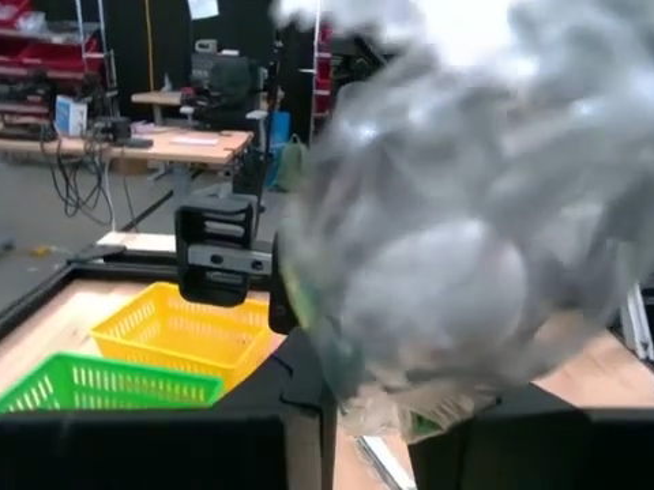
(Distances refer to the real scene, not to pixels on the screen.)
est. distance point 255,353 to point 211,27: 4.361m.
point 572,376 distance from point 76,281: 0.624m.
estimated depth of point 214,97: 2.769m.
